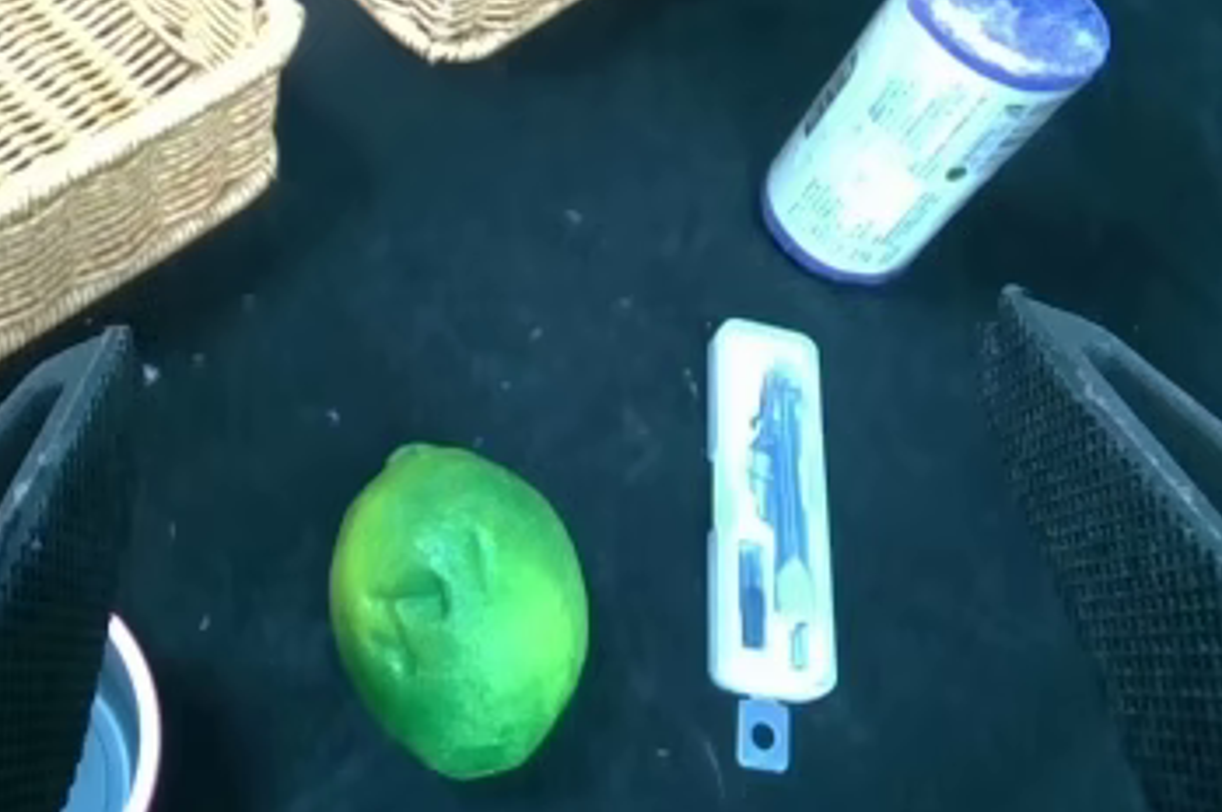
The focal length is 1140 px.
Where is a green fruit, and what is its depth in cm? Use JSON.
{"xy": [460, 586], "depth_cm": 26.8}
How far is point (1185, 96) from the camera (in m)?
0.526
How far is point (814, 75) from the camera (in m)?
0.476
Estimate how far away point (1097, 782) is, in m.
0.348
